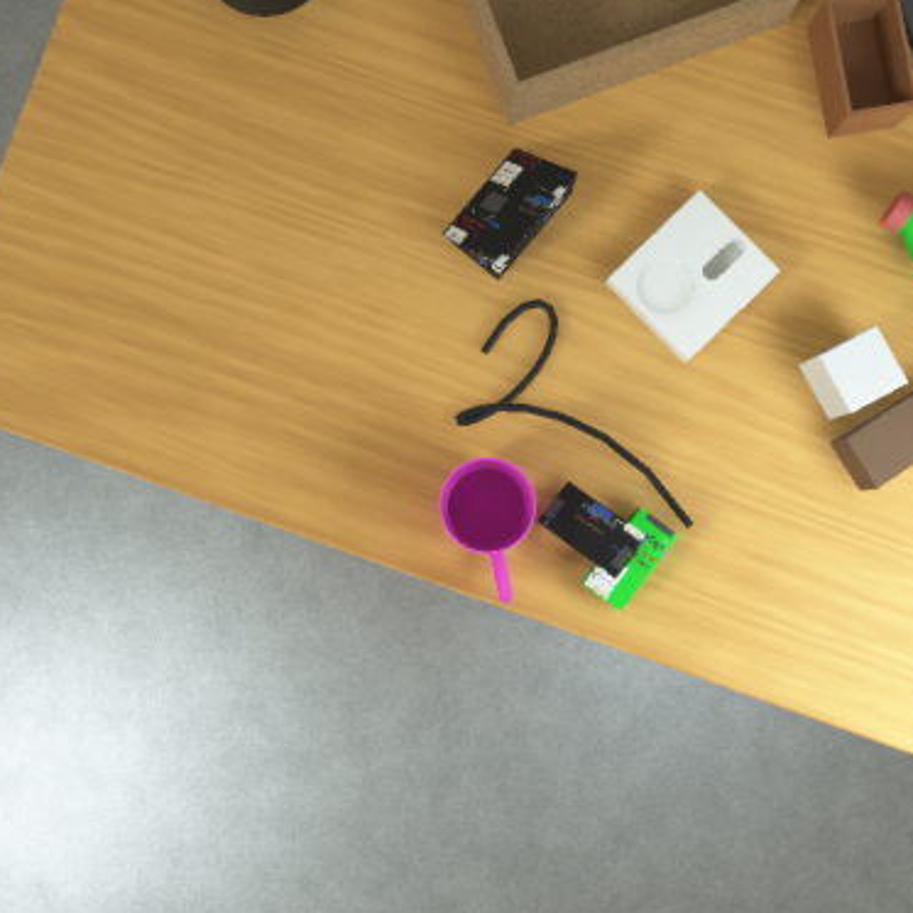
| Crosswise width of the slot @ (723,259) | 15 mm |
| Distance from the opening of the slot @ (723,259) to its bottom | 13 mm |
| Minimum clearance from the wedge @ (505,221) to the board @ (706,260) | 68 mm |
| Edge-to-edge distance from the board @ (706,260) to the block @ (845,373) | 66 mm |
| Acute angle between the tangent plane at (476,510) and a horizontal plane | 0 deg |
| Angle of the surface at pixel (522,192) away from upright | 50 deg |
